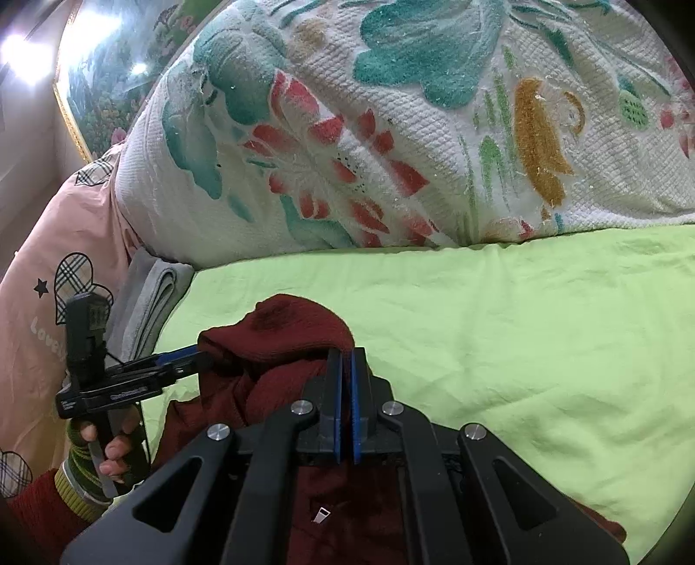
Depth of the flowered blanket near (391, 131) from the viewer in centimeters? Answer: around 21 centimeters
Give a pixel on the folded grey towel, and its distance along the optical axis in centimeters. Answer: (148, 300), 45 centimeters
